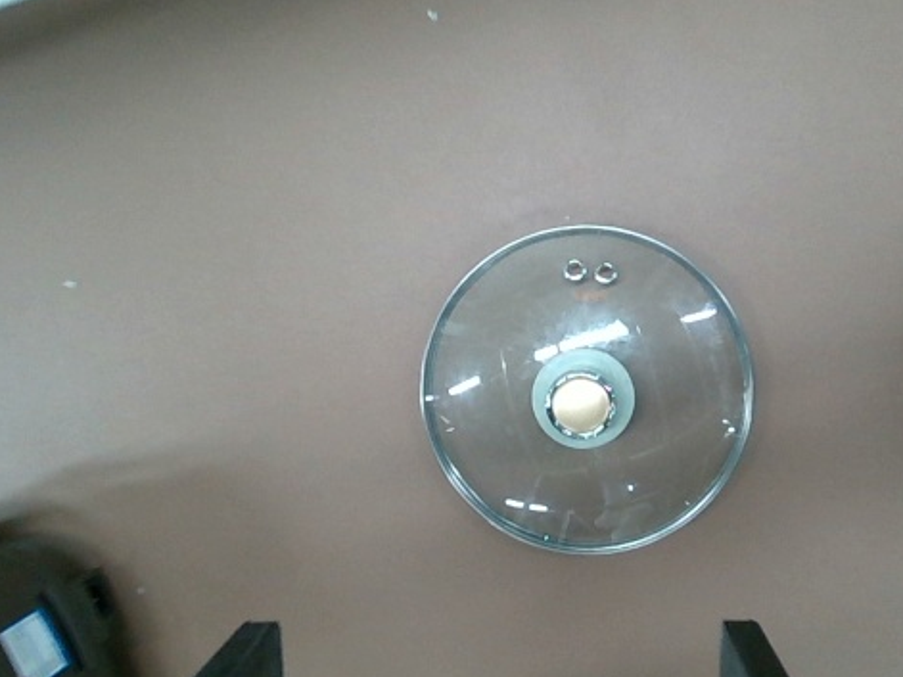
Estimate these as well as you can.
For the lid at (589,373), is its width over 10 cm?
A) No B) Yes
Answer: B)
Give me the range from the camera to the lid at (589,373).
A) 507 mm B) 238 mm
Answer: A)
